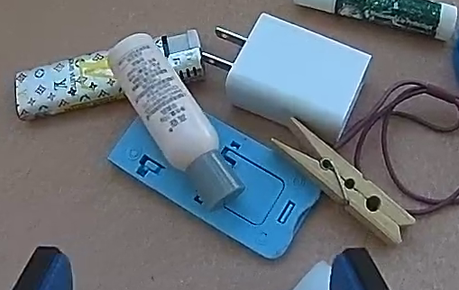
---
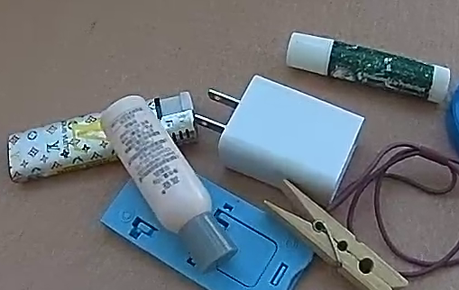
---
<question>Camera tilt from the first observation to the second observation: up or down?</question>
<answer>up</answer>
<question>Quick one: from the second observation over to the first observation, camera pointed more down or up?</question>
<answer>down</answer>
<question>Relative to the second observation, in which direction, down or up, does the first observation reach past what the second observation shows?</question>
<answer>down</answer>
